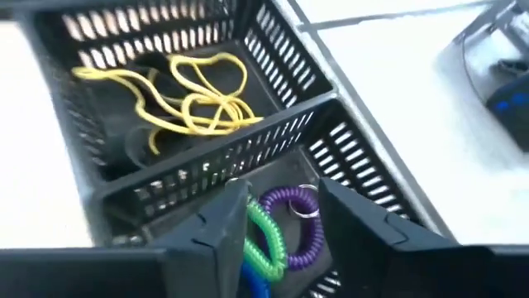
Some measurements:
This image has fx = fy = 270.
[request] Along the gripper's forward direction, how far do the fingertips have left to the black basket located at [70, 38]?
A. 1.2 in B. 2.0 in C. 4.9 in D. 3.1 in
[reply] D
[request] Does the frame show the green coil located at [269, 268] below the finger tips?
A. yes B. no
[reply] A
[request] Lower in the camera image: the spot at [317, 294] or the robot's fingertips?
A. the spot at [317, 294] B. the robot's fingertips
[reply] A
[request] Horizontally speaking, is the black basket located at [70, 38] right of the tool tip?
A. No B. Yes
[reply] A
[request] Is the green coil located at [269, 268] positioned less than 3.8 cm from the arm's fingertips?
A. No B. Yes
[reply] A
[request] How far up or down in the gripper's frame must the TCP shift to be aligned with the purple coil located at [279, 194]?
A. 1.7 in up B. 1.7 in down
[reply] B
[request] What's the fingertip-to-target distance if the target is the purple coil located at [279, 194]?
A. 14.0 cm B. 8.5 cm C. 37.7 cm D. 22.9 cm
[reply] B
